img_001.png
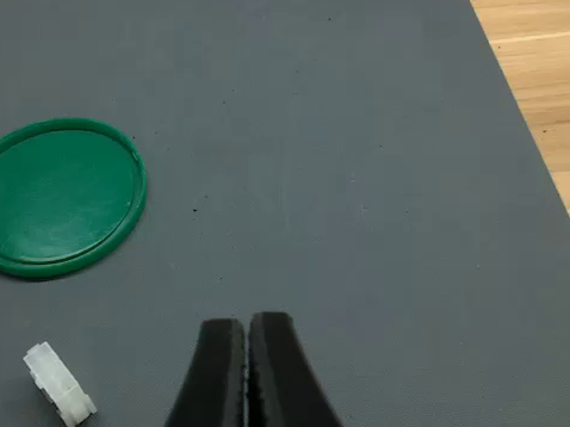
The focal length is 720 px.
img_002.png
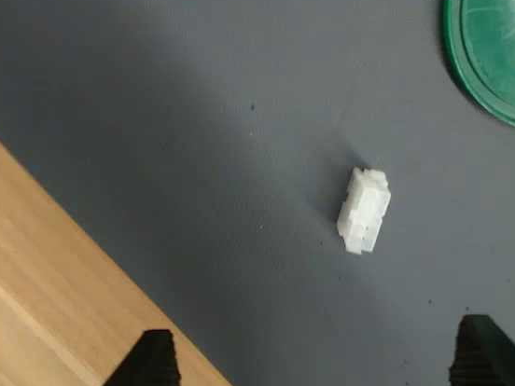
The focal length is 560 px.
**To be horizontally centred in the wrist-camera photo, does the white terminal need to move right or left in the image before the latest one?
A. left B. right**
B

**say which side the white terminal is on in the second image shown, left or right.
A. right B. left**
A

